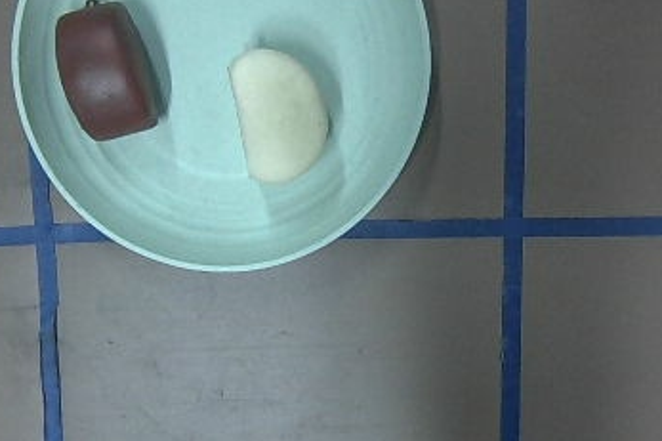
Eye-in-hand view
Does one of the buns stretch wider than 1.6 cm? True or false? true
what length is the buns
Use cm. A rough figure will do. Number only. 6
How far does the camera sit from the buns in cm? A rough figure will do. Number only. 41
